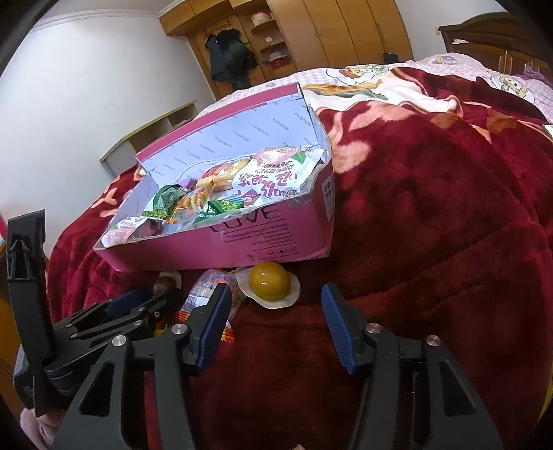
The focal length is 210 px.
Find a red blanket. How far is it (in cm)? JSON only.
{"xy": [444, 224], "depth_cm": 9.4}
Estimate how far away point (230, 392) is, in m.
0.092
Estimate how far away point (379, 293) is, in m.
0.104
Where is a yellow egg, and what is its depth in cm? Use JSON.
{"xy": [268, 280], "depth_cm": 12.7}
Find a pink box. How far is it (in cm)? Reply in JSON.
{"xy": [287, 230], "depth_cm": 12.3}
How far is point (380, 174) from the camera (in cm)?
15.1
